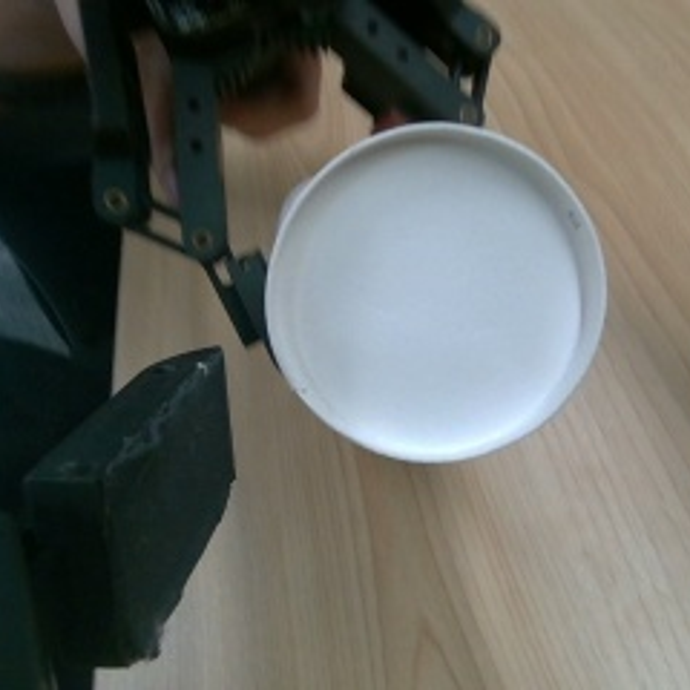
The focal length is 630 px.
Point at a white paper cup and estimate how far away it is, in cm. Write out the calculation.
Position in the image: (435, 294)
Edges: (268, 293), (605, 293)
Span in pixels = 605 - 268 = 337 px
True span ~ 7.3 cm
Distance = focal length * true span / span in pixels = 630 * 7.3 / 337 = 13.6 cm
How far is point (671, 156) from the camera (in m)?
0.311
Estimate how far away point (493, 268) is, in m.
0.138
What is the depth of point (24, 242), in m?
0.417
